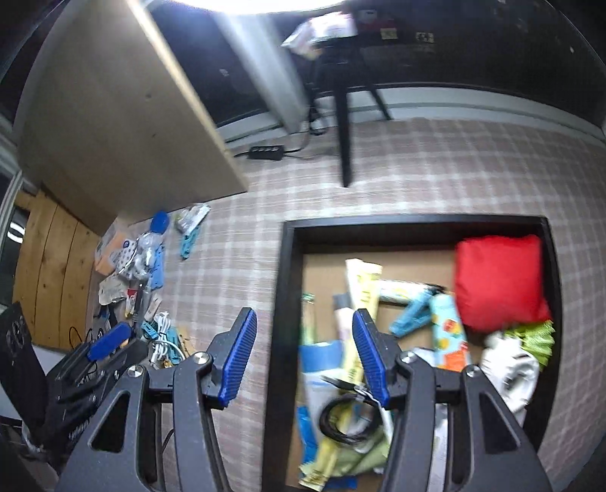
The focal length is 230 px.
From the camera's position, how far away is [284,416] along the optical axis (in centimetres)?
19.3

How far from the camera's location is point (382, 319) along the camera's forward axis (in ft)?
0.688

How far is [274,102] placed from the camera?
30.6 cm

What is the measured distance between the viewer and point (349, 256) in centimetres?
24.3

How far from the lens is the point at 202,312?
0.278 metres

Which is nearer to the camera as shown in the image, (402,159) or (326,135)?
(402,159)

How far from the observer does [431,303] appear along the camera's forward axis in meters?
0.184

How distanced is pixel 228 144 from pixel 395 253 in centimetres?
34.2

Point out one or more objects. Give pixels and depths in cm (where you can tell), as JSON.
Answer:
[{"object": "tall wooden panel", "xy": [125, 113]}, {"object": "power strip", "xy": [265, 152], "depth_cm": 34.0}, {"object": "black tripod leg", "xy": [345, 144], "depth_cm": 25.2}, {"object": "coiled black cable", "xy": [337, 420]}, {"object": "red pouch", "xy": [498, 282], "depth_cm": 14.8}, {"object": "container", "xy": [288, 265], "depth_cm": 22.1}]

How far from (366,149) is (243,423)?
0.380 meters

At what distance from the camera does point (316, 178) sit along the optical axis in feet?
0.967

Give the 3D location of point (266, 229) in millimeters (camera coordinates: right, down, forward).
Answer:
(-46, -21, 291)

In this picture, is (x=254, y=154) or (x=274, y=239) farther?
(x=254, y=154)

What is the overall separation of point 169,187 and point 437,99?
1.534 feet

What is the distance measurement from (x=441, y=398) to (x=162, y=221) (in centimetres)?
44.0

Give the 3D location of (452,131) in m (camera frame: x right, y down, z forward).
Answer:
(0.215, -0.167, 0.257)

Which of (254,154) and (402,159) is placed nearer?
(402,159)

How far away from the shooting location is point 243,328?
0.099m
